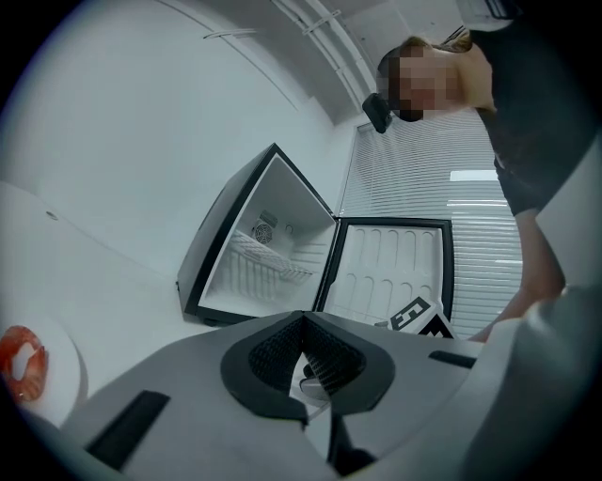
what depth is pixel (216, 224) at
About 29.0 centimeters.

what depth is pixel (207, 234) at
About 31.7 centimeters.

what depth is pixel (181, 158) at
About 43.7 centimeters.

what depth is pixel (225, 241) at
About 27.0 centimeters.

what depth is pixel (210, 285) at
About 41.6 centimeters.

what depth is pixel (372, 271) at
About 44.2 centimeters.

